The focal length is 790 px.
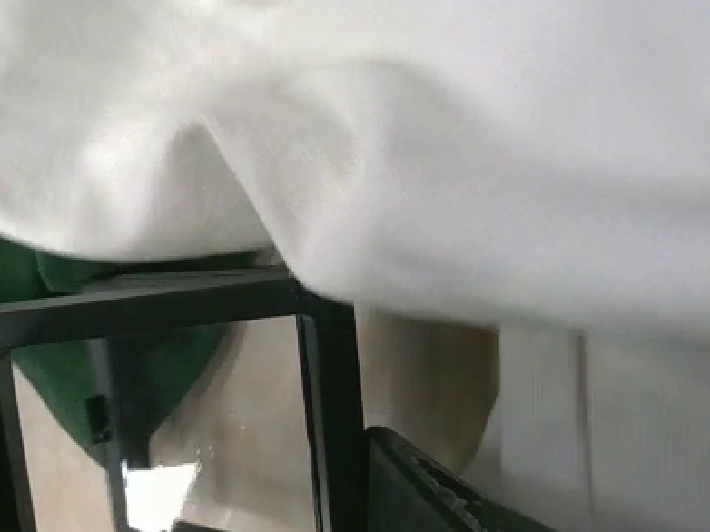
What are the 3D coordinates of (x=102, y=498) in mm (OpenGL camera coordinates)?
(-48, -44, -142)

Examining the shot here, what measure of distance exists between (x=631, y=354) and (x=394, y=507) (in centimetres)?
4.1

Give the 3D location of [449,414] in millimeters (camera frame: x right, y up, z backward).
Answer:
(18, -29, -157)

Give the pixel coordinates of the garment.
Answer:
[512,111]

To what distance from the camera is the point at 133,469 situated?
0.14 meters

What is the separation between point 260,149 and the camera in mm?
144

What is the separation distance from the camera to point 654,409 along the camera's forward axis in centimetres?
11.9

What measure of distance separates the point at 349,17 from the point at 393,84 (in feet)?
0.06

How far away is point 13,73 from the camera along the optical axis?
15.9 cm

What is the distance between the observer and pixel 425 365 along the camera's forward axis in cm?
16.0

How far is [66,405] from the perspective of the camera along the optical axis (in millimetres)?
135

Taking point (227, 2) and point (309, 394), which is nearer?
point (309, 394)

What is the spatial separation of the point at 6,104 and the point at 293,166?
0.07 metres

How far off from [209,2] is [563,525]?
119 millimetres

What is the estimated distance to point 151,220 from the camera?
0.493 ft

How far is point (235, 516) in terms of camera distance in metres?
0.15

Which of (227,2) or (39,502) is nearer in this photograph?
(39,502)
